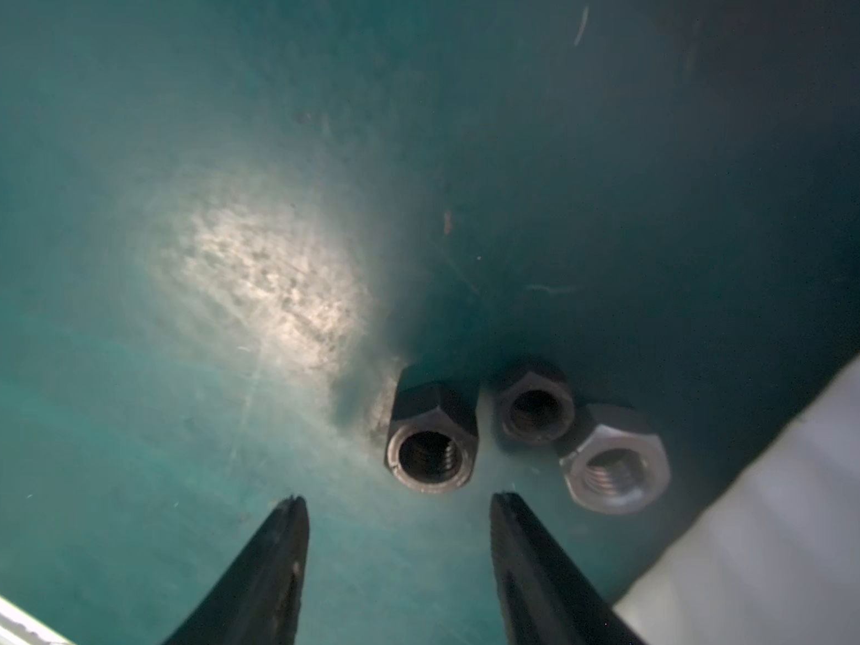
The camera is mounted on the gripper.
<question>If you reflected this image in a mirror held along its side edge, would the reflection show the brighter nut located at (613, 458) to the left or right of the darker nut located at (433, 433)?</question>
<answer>left</answer>
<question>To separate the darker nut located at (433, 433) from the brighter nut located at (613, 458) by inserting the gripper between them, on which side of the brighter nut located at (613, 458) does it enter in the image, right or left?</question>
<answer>left</answer>
